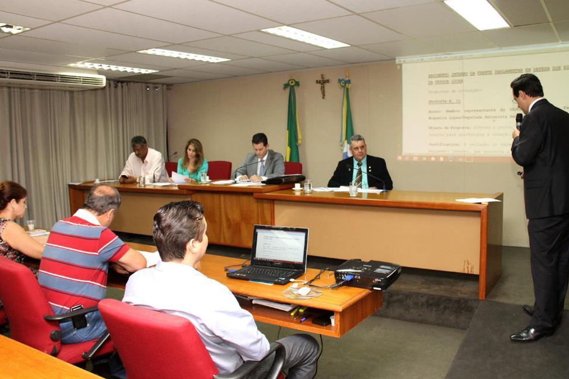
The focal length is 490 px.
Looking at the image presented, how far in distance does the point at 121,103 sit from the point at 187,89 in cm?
114

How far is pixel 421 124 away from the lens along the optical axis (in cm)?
621

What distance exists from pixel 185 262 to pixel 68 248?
797 millimetres

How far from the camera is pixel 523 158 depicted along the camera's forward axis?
292cm

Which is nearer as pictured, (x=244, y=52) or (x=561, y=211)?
(x=561, y=211)

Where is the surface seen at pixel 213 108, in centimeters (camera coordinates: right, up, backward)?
(-116, 132, -800)

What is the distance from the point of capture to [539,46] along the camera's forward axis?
5328 millimetres

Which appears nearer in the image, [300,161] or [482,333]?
[482,333]

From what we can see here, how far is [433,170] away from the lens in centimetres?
616

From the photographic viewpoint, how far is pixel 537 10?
3857 millimetres

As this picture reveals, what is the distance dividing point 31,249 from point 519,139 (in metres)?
2.90

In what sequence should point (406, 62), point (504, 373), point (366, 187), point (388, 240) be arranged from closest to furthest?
point (504, 373) → point (388, 240) → point (366, 187) → point (406, 62)

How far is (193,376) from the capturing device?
1.58m

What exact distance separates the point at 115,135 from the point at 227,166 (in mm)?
2330

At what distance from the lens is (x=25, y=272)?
2.12 metres

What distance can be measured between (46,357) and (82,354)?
63 cm

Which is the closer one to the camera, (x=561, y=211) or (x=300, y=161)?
(x=561, y=211)

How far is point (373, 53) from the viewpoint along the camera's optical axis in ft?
18.7

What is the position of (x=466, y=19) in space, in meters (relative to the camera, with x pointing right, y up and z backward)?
(1.54, 1.44, -4.15)

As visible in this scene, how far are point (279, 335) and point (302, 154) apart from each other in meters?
4.04

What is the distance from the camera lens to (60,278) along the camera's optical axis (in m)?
2.35

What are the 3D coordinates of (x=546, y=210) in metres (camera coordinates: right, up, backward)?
(1.54, -0.12, -2.87)

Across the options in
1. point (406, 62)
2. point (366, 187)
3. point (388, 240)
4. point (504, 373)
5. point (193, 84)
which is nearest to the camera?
point (504, 373)
